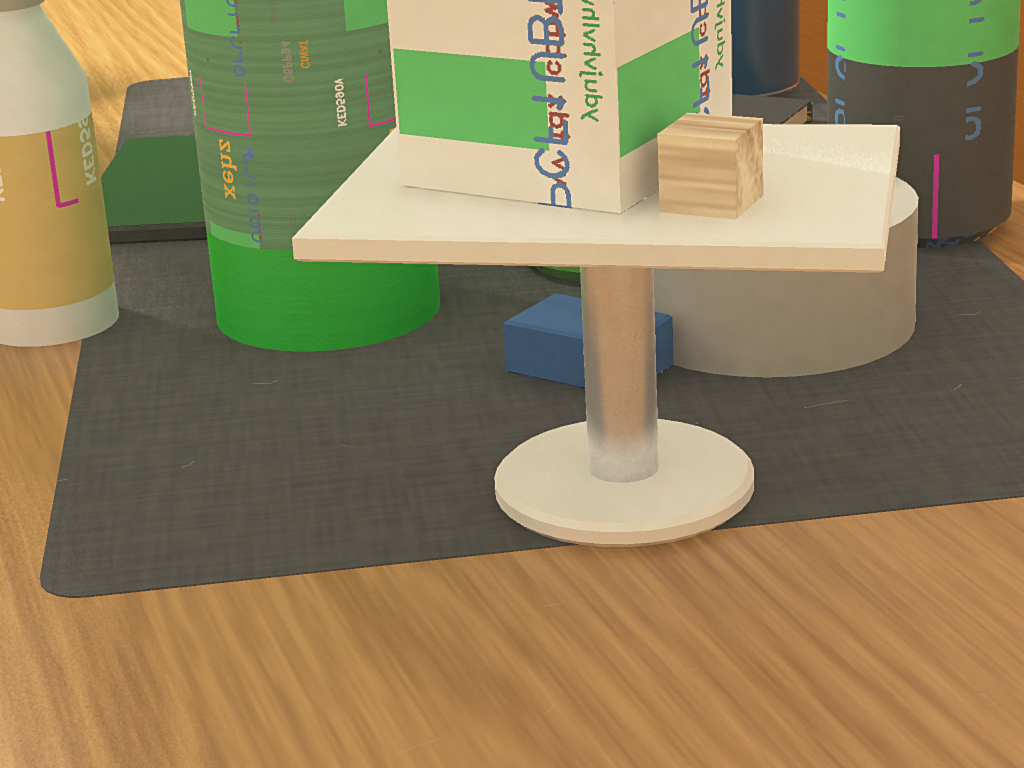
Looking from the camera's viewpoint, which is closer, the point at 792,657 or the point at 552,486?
the point at 792,657

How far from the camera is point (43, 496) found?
2.168ft

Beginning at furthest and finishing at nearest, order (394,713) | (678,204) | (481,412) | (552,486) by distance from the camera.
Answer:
1. (481,412)
2. (552,486)
3. (678,204)
4. (394,713)

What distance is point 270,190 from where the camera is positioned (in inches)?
29.24

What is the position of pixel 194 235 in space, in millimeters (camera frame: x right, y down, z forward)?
(-139, -65, 893)

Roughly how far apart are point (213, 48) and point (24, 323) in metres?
0.135

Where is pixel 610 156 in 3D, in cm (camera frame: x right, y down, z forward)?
(2.7, -6.2, 56.1)

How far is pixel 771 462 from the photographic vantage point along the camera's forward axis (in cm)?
65.4

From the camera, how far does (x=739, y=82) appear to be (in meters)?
1.047

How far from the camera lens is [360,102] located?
2.411ft

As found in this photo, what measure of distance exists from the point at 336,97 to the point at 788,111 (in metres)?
0.333

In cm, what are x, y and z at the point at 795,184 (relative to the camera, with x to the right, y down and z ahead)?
(8.1, -5.7, 58.5)

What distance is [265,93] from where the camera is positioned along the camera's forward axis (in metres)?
0.728

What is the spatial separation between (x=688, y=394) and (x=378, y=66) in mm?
163

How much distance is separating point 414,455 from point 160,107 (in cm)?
49.8

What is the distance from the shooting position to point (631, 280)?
60.3cm

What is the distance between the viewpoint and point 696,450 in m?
0.647

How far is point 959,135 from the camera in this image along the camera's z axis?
812 mm

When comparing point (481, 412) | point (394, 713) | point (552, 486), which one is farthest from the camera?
point (481, 412)

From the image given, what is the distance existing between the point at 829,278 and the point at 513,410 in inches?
4.66

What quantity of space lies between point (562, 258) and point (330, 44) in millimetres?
206

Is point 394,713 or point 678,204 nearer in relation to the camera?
point 394,713
